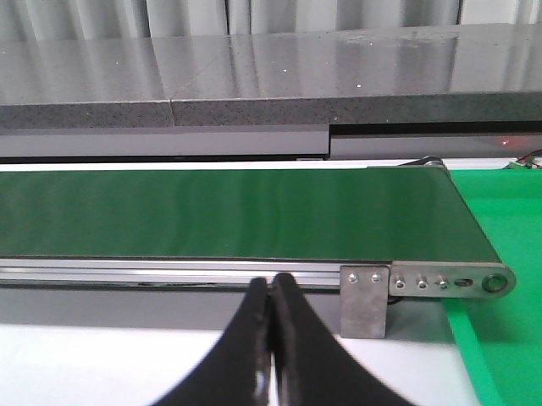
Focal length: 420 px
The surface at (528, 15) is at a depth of 105.6 centimeters.
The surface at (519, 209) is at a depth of 46.6 centimeters.
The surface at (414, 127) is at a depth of 59.1 centimeters.
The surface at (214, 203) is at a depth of 37.8 centimeters.
